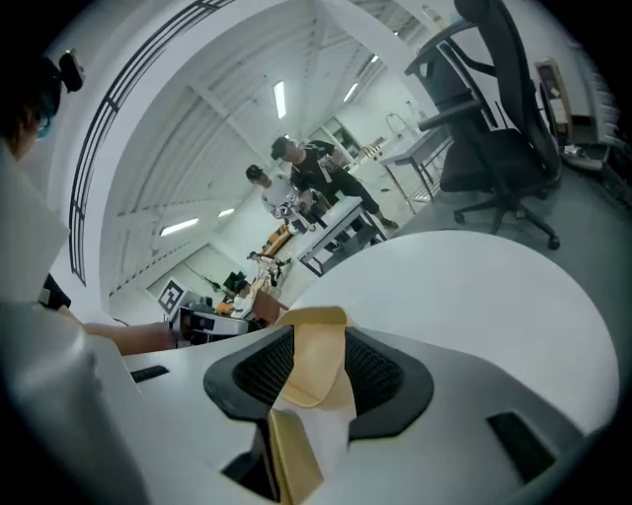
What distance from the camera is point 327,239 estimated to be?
1.169m

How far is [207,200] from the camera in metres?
3.352

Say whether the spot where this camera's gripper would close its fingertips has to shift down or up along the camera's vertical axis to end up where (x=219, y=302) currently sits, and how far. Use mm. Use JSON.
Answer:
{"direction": "down", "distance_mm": 1321}

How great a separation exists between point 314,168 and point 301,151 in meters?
0.204

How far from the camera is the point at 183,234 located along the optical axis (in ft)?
10.892

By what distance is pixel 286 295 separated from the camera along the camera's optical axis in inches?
107.80

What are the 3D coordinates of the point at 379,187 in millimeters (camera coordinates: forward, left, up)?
(2985, -1396, 1529)

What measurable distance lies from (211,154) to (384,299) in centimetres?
343.6

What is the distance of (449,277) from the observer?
13.3cm

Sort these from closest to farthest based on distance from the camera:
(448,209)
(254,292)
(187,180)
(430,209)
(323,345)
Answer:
(323,345) < (448,209) < (430,209) < (254,292) < (187,180)

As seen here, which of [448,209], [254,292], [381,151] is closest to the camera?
[448,209]

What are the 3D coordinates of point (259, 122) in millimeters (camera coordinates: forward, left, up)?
(2435, 1223, 2872)

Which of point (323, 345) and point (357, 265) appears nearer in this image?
point (323, 345)

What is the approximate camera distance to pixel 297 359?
208mm

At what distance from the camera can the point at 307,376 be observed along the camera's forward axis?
0.592ft

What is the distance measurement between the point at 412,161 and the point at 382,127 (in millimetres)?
5715

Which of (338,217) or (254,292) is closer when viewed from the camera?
(338,217)

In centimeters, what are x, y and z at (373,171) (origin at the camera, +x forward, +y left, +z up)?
(319.4, -138.6, 208.2)

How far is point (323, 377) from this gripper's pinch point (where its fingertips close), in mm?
124

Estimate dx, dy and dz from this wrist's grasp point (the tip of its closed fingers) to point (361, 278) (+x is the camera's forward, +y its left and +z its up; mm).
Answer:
(146, -86, 15)

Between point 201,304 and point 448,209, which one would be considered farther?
point 448,209

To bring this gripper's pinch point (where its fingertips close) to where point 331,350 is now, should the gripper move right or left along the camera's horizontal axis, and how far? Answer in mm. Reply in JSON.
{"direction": "right", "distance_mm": 28}

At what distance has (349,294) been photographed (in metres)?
0.254

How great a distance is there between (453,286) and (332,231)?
105.4 cm

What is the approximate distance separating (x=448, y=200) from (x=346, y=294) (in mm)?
1365

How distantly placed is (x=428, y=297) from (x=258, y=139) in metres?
4.436

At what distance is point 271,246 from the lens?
235.83 inches
